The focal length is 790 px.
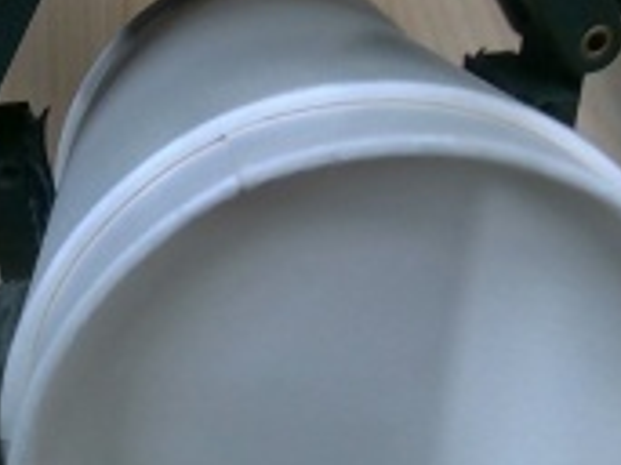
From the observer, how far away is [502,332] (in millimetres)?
67

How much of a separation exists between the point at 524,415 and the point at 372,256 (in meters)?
0.021

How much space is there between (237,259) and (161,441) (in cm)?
1.7

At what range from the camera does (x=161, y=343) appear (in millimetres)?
62

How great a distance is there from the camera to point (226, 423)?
0.065 meters

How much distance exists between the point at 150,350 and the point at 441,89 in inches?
1.20

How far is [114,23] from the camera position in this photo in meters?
0.269

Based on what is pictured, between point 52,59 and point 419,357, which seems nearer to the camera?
point 419,357

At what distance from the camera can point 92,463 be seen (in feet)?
0.211

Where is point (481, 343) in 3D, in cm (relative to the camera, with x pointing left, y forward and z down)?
(-1.4, 6.7, 0.9)

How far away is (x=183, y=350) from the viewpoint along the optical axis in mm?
63

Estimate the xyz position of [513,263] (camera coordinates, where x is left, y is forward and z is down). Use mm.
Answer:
(-16, 64, 3)

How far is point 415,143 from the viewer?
57 mm

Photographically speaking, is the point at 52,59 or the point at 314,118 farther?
the point at 52,59

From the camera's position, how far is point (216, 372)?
6.4 centimetres

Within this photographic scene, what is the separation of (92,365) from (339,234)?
0.022 metres

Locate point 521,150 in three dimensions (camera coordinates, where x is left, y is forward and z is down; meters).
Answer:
(-0.015, 0.059, -0.006)

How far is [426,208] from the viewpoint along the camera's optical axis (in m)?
0.062
